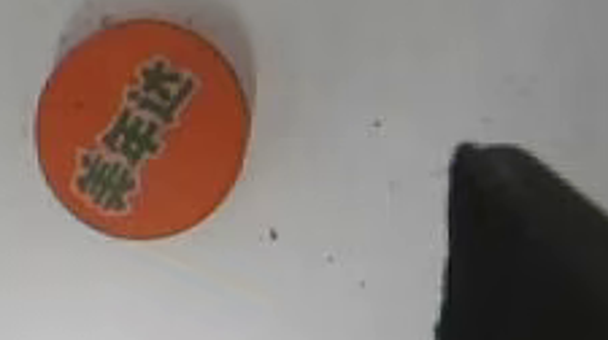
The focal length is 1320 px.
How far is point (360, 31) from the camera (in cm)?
17.2
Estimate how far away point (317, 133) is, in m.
0.174
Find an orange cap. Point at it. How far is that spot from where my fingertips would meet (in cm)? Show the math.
Where the fingertips would meet: pixel (98, 256), depth ≈ 12.1 cm
Orange cap: pixel (144, 111), depth ≈ 16.3 cm
Forward = object depth - fingertip depth = 16.3 - 12.1 = 4.2 cm
Right of the fingertips ≈ 0.5 cm
Down from the fingertips ≈ -0.9 cm
Total distance = √(forward² + right² + down²) = √(4.2² + 0.5² + (-0.9)²) = 4.3 cm
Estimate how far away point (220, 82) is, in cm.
16.4
